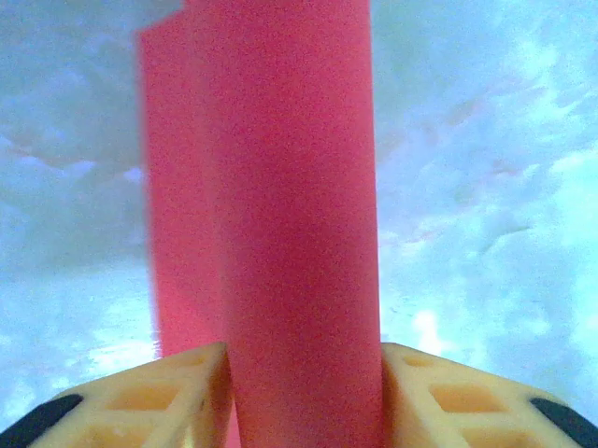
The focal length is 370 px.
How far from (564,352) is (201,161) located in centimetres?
20.2

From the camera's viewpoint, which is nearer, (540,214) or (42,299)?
(42,299)

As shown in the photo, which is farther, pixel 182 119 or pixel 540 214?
pixel 540 214

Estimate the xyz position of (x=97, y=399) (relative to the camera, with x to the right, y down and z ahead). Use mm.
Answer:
(-36, 31, 64)

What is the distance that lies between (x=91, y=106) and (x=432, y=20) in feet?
0.411

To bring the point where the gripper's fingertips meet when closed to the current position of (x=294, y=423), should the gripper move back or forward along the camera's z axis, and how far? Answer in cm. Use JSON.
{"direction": "back", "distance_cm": 1.7}

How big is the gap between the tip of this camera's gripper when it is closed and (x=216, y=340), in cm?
6.0

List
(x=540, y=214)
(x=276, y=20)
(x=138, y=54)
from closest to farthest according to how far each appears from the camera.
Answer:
1. (x=276, y=20)
2. (x=138, y=54)
3. (x=540, y=214)

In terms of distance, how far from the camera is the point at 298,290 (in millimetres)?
76

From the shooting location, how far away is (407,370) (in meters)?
0.075

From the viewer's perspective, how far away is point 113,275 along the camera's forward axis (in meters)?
0.129

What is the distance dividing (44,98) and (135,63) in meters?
0.030

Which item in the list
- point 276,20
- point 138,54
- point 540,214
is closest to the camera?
point 276,20

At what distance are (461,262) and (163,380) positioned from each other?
0.441 ft

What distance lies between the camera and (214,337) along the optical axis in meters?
0.142

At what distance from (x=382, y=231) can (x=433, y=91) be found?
5.8 centimetres

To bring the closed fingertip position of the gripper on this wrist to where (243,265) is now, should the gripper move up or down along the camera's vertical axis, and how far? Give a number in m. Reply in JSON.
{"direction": "up", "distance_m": 0.021}

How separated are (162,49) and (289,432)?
0.385ft

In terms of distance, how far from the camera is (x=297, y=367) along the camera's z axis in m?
0.076

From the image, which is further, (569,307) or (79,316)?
(569,307)

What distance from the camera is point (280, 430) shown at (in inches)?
3.11

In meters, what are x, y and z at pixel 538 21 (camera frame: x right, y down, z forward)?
(0.097, -0.082, 0.147)

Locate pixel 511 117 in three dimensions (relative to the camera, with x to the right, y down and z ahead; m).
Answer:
(0.090, -0.045, 0.153)

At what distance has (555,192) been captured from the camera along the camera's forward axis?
0.545ft

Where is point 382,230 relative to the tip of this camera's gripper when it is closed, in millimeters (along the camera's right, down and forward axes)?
(33, -27, 55)

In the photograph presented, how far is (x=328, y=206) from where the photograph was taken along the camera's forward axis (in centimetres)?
7.7

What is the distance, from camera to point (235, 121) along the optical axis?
75 millimetres
